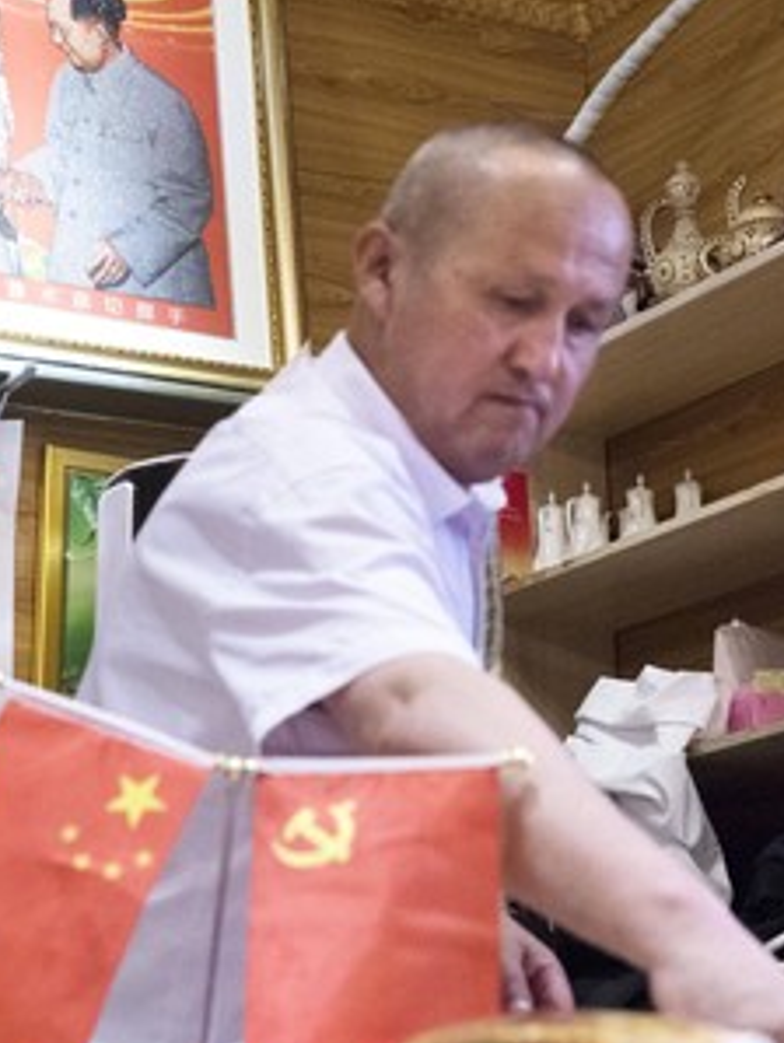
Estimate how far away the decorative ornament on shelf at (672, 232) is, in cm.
438.3
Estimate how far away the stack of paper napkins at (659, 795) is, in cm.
406.2
